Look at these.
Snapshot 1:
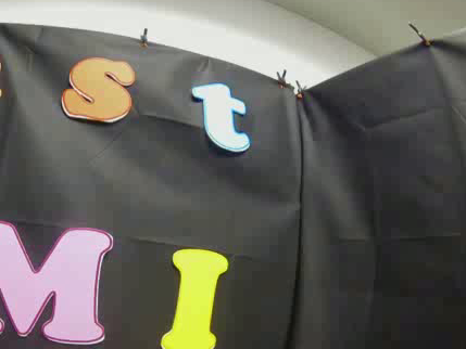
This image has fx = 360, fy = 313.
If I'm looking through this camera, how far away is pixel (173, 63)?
Around 112.5 cm.
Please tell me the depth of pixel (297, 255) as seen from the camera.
Around 107.6 cm.
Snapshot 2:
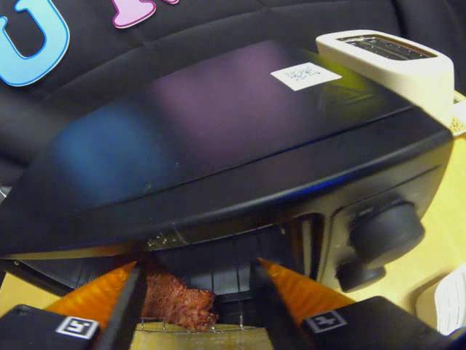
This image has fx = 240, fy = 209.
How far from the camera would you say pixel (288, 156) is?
Around 8.0 cm.
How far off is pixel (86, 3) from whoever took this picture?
Around 34.5 cm.
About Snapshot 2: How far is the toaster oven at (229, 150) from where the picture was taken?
Around 9.3 cm.
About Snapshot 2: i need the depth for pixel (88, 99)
Around 51.6 cm.
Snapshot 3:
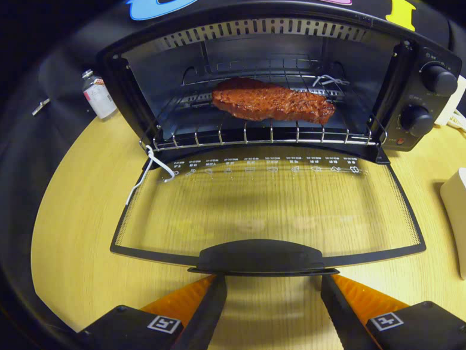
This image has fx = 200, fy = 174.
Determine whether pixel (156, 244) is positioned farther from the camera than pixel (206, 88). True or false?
False.
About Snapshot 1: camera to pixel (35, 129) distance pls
Around 79.7 cm.
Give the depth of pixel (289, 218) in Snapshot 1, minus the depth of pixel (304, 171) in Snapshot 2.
103.2 cm.
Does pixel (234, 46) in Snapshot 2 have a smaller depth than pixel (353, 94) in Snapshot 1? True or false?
True.
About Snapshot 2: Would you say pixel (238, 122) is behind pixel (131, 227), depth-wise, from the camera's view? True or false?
True.
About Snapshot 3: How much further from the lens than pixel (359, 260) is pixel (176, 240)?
Around 5.6 cm.
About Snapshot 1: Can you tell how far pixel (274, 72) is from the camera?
Around 137.6 cm.
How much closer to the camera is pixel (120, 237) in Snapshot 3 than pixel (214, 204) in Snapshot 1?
78.2 cm.
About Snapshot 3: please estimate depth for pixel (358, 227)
Around 14.6 cm.
